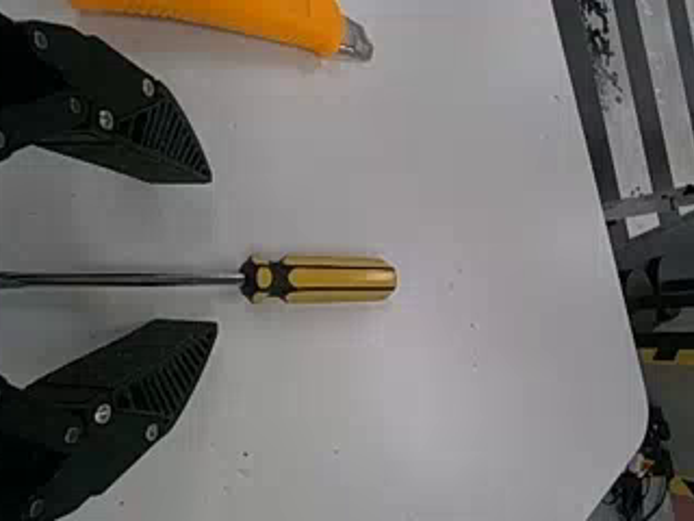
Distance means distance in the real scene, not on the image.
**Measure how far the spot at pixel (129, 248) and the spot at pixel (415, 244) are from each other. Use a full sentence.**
The spot at pixel (129, 248) and the spot at pixel (415, 244) are 6.2 inches apart.

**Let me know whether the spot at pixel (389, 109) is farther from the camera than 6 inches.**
Yes.

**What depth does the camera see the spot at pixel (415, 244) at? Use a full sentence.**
The distance from the camera to the spot at pixel (415, 244) is 11.0 inches.

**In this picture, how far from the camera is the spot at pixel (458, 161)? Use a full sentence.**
Measured from the camera, the spot at pixel (458, 161) is 12.3 inches away.

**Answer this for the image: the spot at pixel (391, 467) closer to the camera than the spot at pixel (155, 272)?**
No.

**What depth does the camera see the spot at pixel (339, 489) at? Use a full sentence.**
The spot at pixel (339, 489) is at a depth of 9.0 inches.

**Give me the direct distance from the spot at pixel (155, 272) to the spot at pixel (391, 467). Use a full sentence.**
The direct distance between the spot at pixel (155, 272) and the spot at pixel (391, 467) works out to 6.2 inches.

